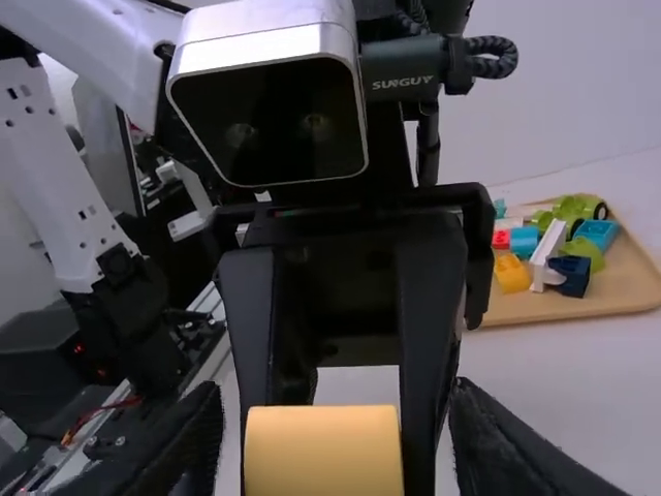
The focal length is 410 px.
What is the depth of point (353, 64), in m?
0.09
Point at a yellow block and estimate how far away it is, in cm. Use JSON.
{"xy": [323, 450], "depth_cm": 8.4}
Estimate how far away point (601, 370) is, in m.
0.34
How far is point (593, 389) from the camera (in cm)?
32.9
